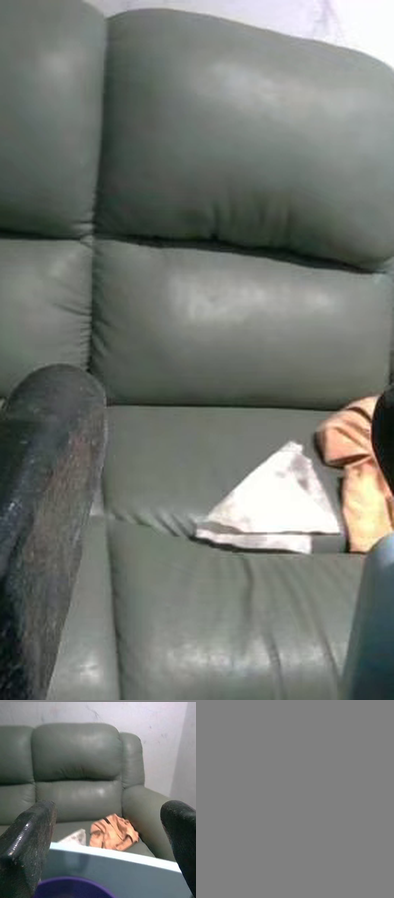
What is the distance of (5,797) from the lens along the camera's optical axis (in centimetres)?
92.5

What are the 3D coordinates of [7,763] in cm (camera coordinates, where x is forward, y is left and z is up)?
(90.7, 50.6, 20.1)

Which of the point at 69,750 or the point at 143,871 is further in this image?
the point at 69,750

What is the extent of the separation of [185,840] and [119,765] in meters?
0.96

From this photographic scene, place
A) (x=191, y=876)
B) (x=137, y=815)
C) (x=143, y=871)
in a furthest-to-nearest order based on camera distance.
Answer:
(x=137, y=815) → (x=143, y=871) → (x=191, y=876)

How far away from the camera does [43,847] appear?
7.9cm

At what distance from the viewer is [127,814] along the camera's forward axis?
36.53 inches

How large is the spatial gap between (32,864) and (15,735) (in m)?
1.05

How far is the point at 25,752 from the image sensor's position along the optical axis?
3.041 ft

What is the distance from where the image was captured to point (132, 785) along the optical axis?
102.4cm

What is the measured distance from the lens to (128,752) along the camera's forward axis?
103.2cm

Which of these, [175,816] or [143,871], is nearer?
[175,816]

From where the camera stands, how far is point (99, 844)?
786mm

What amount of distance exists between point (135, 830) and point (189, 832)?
811 millimetres

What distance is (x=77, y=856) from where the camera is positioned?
0.41 meters

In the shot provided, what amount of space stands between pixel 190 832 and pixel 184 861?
1.6cm

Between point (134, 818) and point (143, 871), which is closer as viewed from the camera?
point (143, 871)

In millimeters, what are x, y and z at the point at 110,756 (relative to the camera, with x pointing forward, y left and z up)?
(963, -74, 254)

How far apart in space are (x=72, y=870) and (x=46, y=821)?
1.285ft

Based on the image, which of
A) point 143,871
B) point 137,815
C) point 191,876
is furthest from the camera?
point 137,815

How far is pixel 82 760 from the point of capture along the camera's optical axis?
3.053 ft

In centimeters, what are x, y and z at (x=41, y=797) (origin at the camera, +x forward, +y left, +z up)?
(95.0, 32.5, 1.6)

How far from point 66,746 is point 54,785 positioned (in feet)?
0.76
